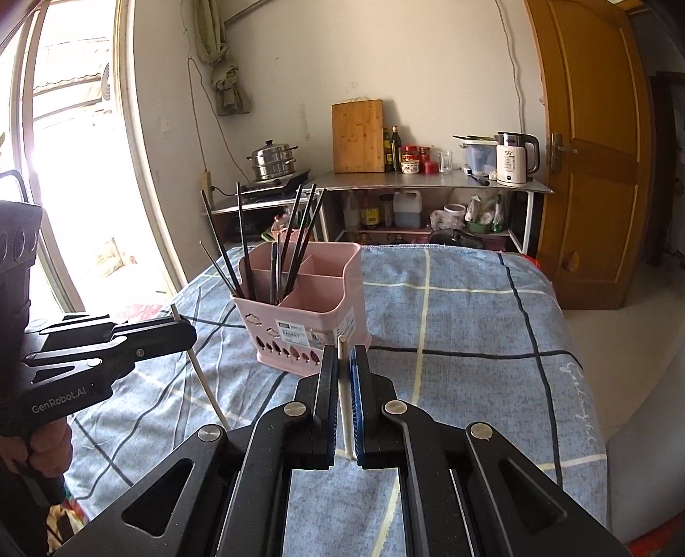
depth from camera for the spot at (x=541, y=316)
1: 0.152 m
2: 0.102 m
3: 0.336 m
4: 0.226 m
3: 0.336 m
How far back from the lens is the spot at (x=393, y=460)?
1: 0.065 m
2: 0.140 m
1: 0.065 m
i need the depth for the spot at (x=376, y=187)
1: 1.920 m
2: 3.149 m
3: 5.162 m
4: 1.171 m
4: 1.171 m
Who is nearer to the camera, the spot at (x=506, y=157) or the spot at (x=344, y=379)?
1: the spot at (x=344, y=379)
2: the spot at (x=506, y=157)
1: the spot at (x=344, y=379)
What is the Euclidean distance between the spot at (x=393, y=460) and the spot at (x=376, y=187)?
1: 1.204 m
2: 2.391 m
1: 1.204 m
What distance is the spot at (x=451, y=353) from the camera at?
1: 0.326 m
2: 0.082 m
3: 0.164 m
1: 0.326 m
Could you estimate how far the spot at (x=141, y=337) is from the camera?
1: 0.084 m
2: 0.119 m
2: 0.119 m
